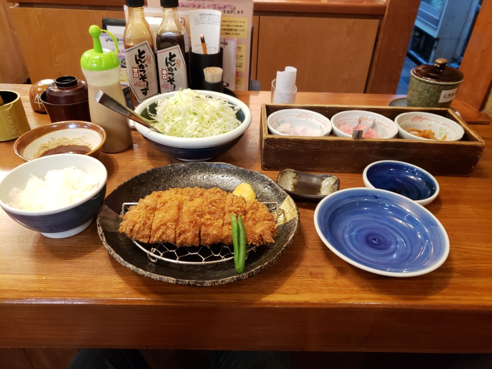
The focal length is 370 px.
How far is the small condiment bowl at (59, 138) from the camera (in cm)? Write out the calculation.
Endpoints: (14, 142), (106, 138)
Real span ≈ 15.1 cm
Span in the image = sqrt((106 - 14)^2 + (142 - 138)^2) = 92 px
Distance = focal length * real span / span in the image = 370 * 15.1 / 92 = 60.7 cm
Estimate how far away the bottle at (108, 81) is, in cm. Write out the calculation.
Endpoints: (94, 24), (114, 153)
Real span ≈ 22.1 cm
Span in the image = sqrt((114 - 94)^2 + (153 - 24)^2) = 131 px
Distance = focal length * real span / span in the image = 370 * 22.1 / 131 = 62.4 cm
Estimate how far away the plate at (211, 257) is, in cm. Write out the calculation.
Endpoints: (96, 223), (300, 223)
Real span ≈ 28.2 cm
Span in the image = 300 - 96 = 204 px
Distance = focal length * real span / span in the image = 370 * 28.2 / 204 = 51.1 cm
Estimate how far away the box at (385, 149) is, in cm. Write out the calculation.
Endpoints: (259, 137), (484, 143)
Real span ≈ 42.2 cm
Span in the image = sqrt((484 - 259)^2 + (143 - 137)^2) = 225 px
Distance = focal length * real span / span in the image = 370 * 42.2 / 225 = 69.4 cm
